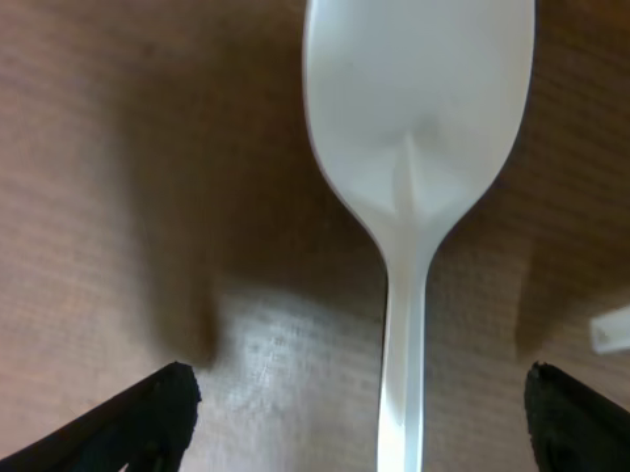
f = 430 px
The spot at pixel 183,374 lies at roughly 0.094 metres from the camera.
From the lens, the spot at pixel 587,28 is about 0.073 metres away.
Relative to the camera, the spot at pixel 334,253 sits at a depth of 0.092 metres.
